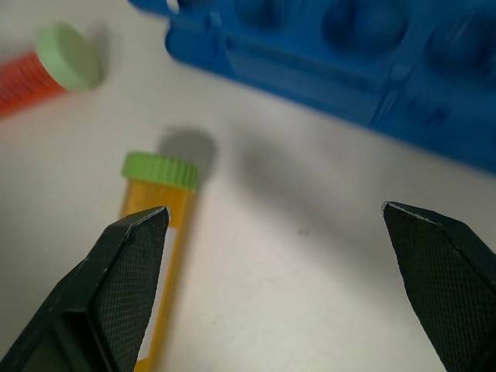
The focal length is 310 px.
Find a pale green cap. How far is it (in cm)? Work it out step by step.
Position in the image: (67, 57)
Edge pixels: (50, 74), (85, 39)
Apparent span = √((85 - 50)² + (74 - 39)²) = 49 px
Physical span ≈ 2.7 cm
Distance from the camera = focal length × physical span / apparent span = 310 × 2.7 / 49 = 17.1 cm
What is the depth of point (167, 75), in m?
0.178
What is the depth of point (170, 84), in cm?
17.7
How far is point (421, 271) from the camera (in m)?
0.079
